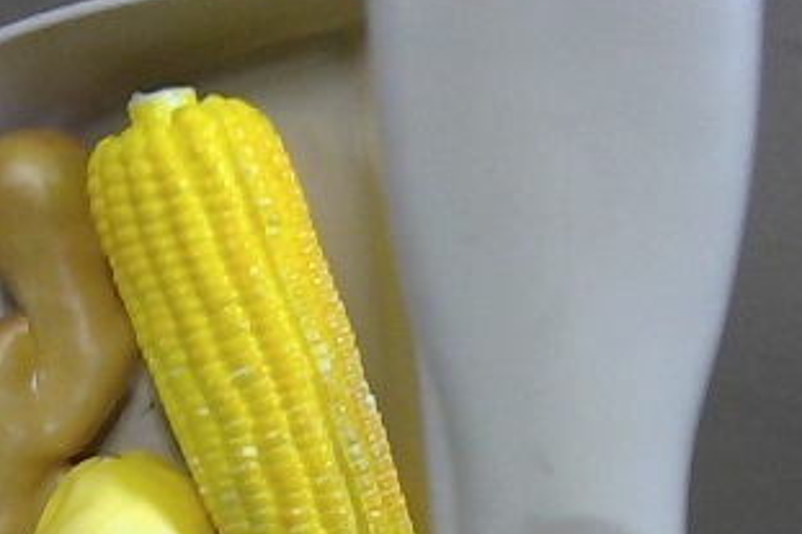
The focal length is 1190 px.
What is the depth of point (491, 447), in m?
0.11
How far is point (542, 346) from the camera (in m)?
0.11
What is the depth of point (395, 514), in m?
0.29
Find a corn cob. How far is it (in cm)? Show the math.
Position in the image: (212, 248)
Edge pixels: (197, 476), (374, 412)
Apparent size = √((374 - 197)² + (476 - 412)²) = 188 px
Actual size ≈ 4.5 cm
Depth = focal length × actual size / apparent size = 1190 × 4.5 / 188 = 28.5 cm
